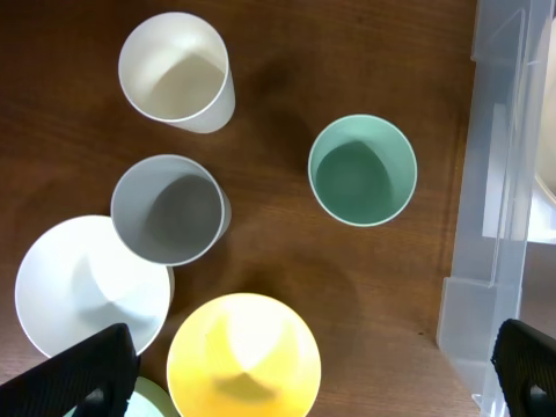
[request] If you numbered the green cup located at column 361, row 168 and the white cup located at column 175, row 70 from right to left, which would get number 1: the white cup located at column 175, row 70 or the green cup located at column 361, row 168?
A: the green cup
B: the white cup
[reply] A
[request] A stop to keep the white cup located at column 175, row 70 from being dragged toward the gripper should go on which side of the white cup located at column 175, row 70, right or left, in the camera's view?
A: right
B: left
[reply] A
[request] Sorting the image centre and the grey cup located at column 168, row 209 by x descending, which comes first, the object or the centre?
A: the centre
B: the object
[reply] A
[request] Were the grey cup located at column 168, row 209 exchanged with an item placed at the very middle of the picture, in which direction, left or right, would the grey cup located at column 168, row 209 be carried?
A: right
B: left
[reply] A
